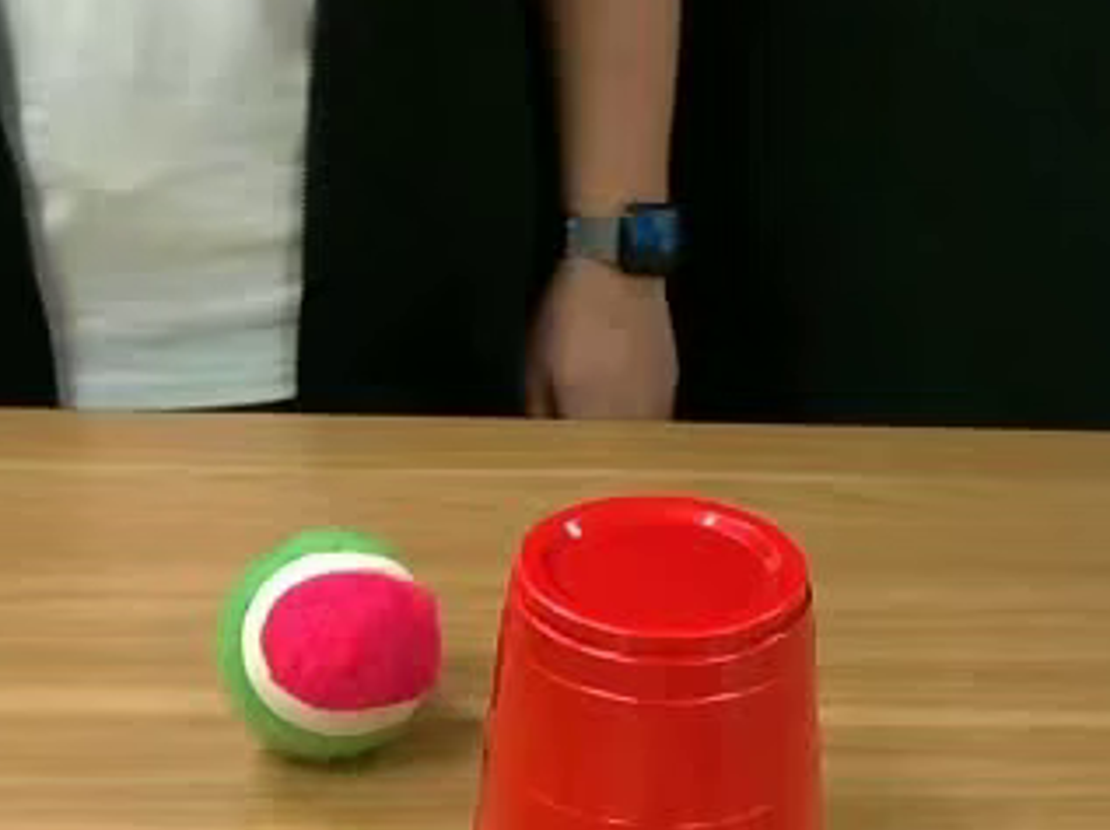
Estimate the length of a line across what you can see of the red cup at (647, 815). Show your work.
Physical span ~ 7.4 cm
Opposite edges: (477, 815), (821, 815)
Apparent span = 821 - 477 = 344 px
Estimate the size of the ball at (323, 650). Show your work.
Physical span ~ 6.3 cm
Opposite edges: (245, 724), (409, 571)
Apparent span = sqrt((409 - 245)**2 + (724 - 571)**2) = 224 px
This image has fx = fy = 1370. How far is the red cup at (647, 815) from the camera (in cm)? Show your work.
Depth = focal length * physical span / apparent span = 1370 * 7.4 / 344 = 29.5 cm
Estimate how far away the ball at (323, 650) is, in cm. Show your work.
Depth = focal length * physical span / apparent span = 1370 * 6.3 / 224 = 38.5 cm
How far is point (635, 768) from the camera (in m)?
0.264
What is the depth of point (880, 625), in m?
0.476
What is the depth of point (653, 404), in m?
0.694
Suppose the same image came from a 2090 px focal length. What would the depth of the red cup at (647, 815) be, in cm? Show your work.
Depth = focal length * physical span / apparent span = 2090 * 7.4 / 344 = 45.0 cm
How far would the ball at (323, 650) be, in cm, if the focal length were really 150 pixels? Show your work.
Depth = focal length * physical span / apparent span = 150 * 6.3 / 224 = 4.2 cm
